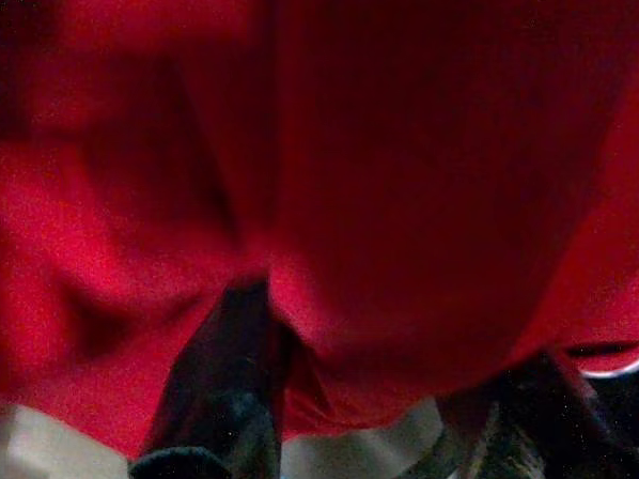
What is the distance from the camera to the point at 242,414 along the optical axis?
5.7 cm

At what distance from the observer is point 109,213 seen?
0.068m

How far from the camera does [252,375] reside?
0.199ft

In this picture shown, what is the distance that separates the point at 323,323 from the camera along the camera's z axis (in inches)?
2.51

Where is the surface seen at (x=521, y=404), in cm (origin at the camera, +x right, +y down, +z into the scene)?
(2.9, 2.4, 6.2)

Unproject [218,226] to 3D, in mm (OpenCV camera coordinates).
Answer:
(-16, -2, 68)

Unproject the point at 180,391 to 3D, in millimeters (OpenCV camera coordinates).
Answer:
(-19, 20, 58)

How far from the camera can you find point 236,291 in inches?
2.55

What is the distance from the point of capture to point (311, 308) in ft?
0.212

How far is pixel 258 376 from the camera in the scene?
61mm

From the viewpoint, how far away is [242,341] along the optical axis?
0.063 metres

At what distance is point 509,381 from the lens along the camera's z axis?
0.208 feet
